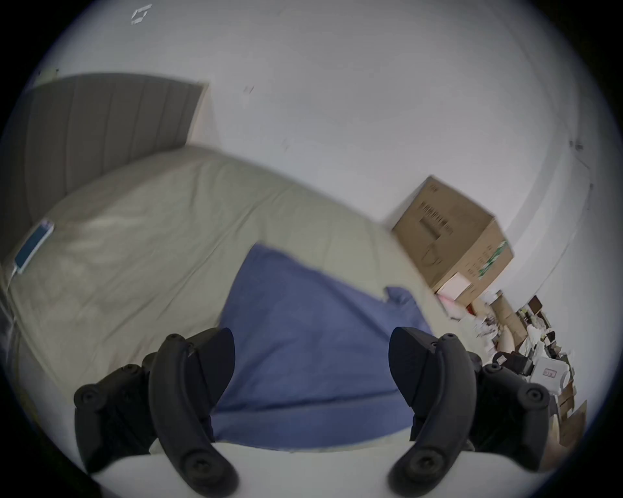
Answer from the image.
### Let me know the depth of the point at <281, 351>. Tell me briefly.
About 10.8 inches.

### How far away does the point at <325, 242> sit from the point where this was shot? Tell me briefly.
About 24.9 inches.

### How far back from the lens is the point at <247, 327>? Tell me briefly.
Roughly 11.1 inches from the viewpoint.

### Is the point at <197, 162> more distant from the camera than 48 inches?
no

